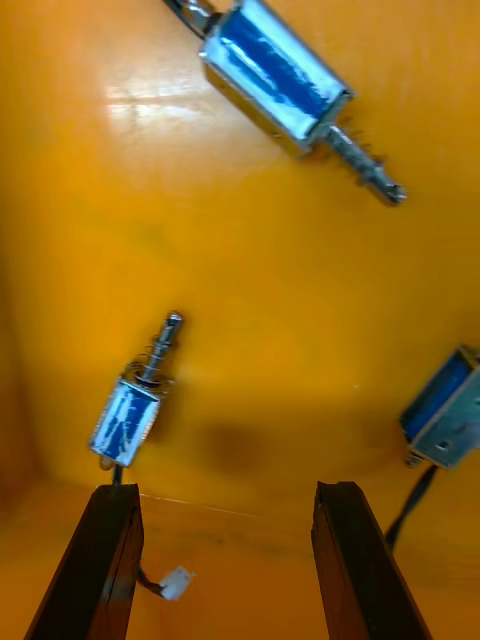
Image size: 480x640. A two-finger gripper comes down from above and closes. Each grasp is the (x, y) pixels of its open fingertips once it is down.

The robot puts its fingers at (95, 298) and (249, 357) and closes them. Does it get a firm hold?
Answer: No

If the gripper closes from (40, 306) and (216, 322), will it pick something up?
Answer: No

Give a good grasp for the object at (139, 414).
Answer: [[88, 372], [191, 427]]

